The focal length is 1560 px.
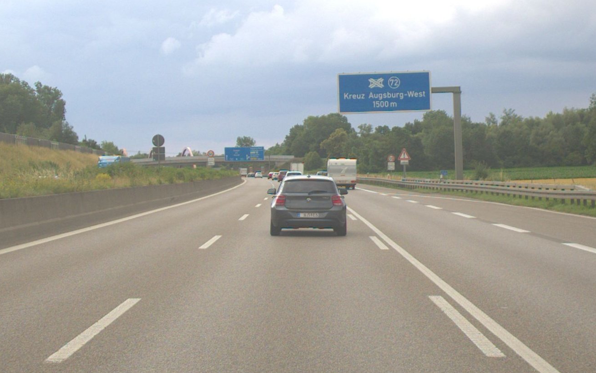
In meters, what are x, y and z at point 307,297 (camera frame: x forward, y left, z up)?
(18.57, -0.11, -1.31)

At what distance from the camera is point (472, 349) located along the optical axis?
13.2 metres

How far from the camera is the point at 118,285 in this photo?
2014 centimetres

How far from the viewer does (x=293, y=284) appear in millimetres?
20275

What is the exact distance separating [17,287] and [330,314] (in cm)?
528

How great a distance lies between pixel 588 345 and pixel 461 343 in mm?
1112

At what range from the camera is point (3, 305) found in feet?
57.0

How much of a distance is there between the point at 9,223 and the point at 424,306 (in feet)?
53.3

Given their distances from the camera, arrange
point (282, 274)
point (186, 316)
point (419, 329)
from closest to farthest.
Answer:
1. point (419, 329)
2. point (186, 316)
3. point (282, 274)

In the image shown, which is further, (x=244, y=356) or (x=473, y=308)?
(x=473, y=308)

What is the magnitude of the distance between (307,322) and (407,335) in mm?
1460

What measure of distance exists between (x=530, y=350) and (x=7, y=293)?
8216 mm

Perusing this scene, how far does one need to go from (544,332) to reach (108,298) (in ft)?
19.3

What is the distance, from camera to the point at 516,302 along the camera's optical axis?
1784 cm

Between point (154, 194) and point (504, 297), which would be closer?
point (504, 297)

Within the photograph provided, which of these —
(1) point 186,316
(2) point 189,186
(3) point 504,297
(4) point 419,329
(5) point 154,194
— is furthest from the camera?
(2) point 189,186

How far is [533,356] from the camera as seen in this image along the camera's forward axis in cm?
1273

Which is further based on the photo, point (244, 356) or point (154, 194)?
point (154, 194)

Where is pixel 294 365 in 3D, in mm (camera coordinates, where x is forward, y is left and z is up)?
(12252, 32, -1395)

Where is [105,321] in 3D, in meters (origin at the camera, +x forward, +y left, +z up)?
(15.48, 1.90, -1.33)

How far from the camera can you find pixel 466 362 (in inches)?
485

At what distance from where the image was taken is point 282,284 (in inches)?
798

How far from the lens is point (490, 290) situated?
63.8ft
